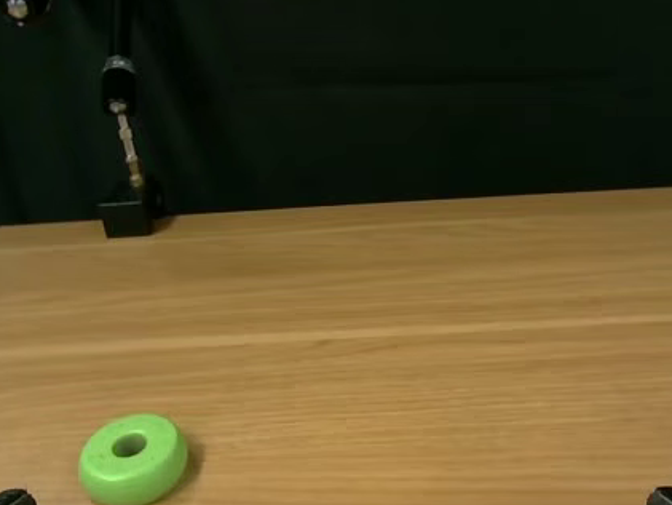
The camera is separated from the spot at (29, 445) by 341 millimeters.
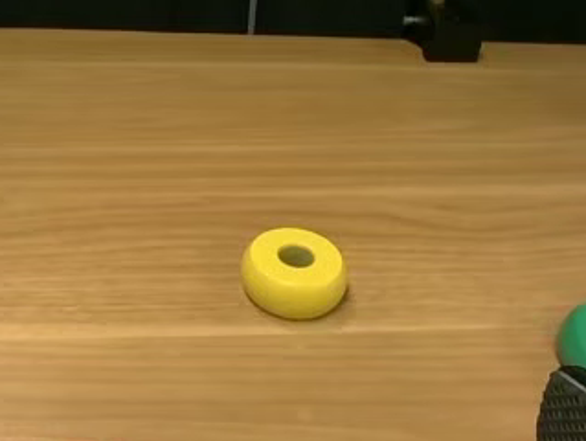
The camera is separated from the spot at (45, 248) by 340 millimeters.
